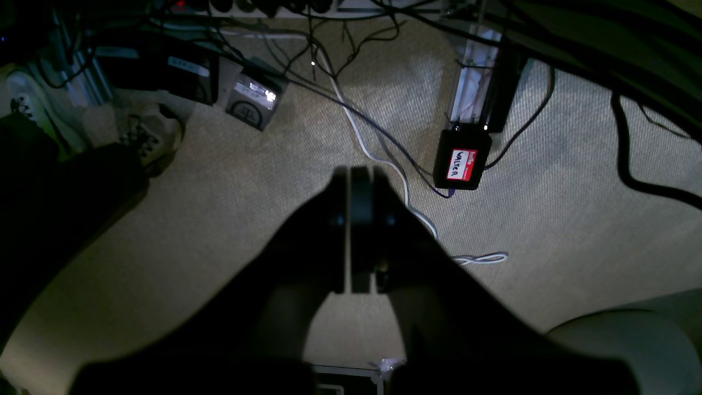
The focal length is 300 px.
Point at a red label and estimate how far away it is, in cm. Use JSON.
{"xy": [460, 165], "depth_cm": 66.4}
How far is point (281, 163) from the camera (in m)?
0.78
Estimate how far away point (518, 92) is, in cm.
62.3
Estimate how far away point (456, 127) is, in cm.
63.2
